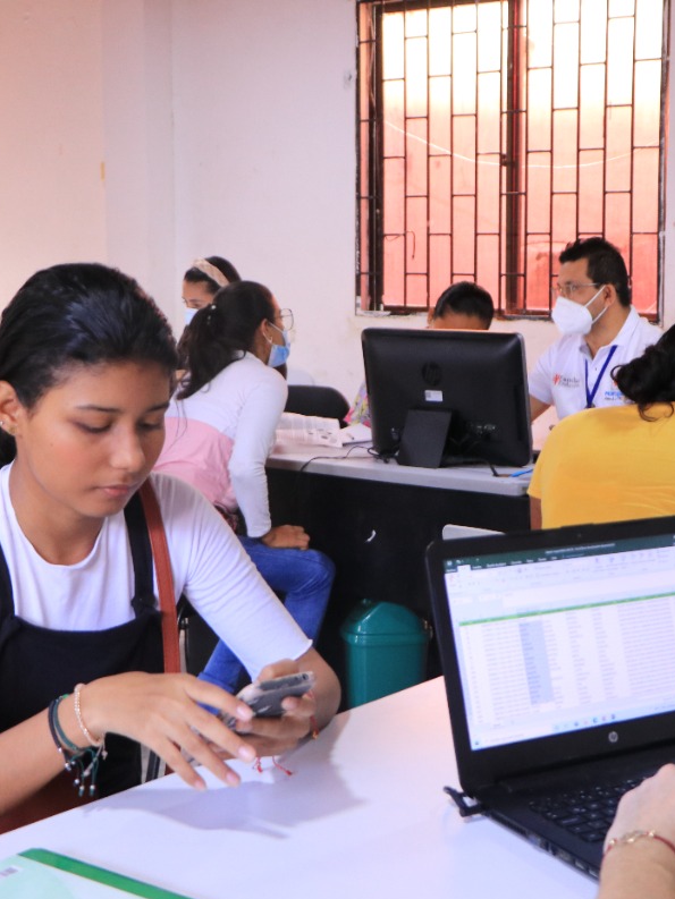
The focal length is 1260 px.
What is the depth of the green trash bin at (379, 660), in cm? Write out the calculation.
Edges: (365, 600), (365, 703)
True size ≈ 28.8 cm
Size in pixels = 703 - 600 = 103 px
Distance = focal length × true size / size in pixels = 1260 × 28.8 / 103 = 352.3 cm
